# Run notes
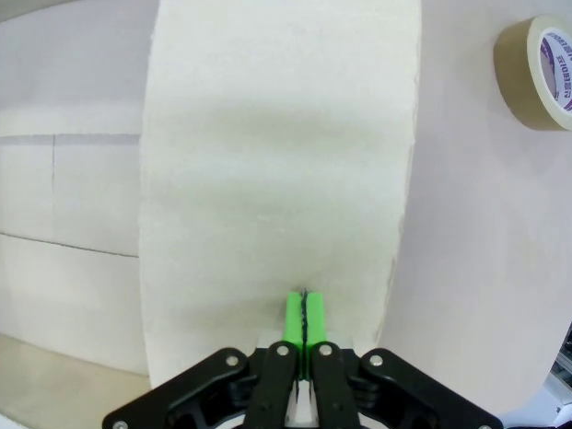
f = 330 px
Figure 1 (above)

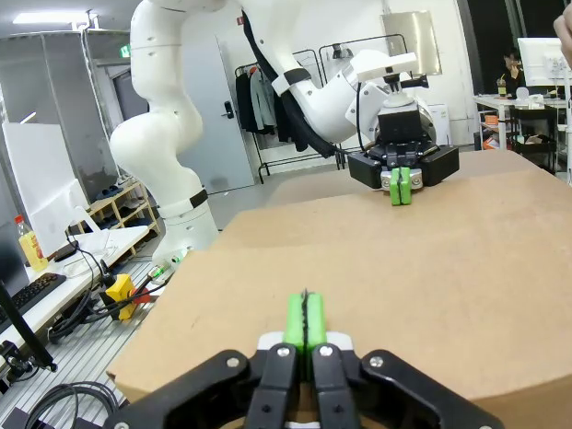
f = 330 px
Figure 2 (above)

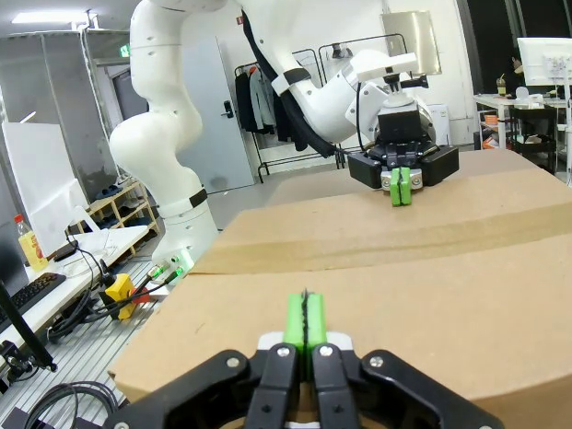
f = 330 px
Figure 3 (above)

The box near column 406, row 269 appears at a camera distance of 7.0 inches.
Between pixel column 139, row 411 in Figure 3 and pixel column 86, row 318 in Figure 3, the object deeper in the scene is pixel column 86, row 318 in Figure 3.
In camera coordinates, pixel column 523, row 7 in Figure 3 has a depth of 108.9 inches.
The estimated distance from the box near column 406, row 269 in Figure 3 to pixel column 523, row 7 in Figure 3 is 187.3 inches.
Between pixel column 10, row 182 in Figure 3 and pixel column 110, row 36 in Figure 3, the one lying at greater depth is pixel column 110, row 36 in Figure 3.
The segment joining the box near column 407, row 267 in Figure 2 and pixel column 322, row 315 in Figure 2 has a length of 3.4 inches.
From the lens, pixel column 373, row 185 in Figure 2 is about 13.2 inches away.
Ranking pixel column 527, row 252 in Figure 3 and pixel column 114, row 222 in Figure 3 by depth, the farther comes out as pixel column 114, row 222 in Figure 3.
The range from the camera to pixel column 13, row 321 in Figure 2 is 14.6 inches.
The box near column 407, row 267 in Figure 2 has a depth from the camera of 7.6 inches.
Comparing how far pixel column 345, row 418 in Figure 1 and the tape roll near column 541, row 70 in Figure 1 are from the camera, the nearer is pixel column 345, row 418 in Figure 1.
